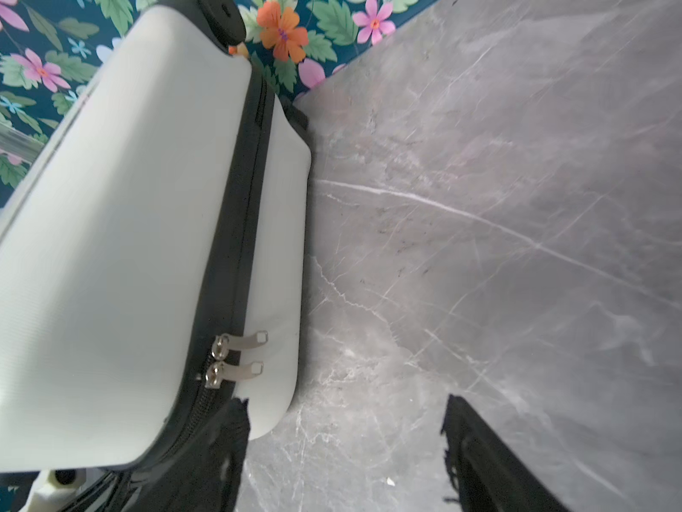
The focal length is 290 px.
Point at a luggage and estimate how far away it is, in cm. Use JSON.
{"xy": [133, 271], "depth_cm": 15.6}
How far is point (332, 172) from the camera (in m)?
0.362
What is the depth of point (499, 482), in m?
0.062
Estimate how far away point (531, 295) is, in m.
0.196
